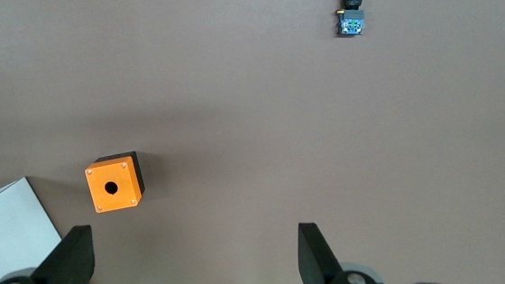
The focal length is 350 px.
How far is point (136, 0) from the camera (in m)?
0.583
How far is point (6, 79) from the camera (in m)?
0.609
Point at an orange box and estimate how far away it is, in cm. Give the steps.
Location: (114, 176)
Edges: (109, 156), (121, 208)
Size in the image = √((121 − 109)² + (208 − 156)²) = 53 px
Physical size ≈ 8.9 cm
Distance from the camera = focal length × physical size / size in the image = 350 × 8.9 / 53 = 58.8 cm
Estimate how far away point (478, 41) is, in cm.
58.3
